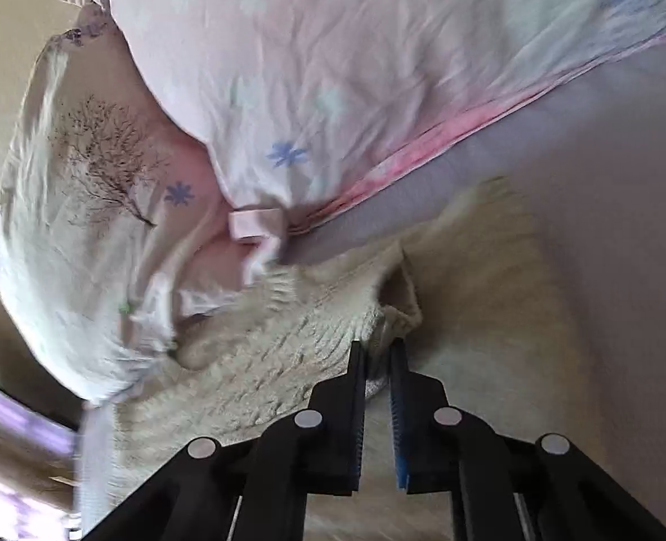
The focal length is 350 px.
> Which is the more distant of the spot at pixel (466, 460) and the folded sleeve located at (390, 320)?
the folded sleeve located at (390, 320)
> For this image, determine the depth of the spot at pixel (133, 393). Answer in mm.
393 mm
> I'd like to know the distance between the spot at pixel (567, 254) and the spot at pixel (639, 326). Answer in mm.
50 mm
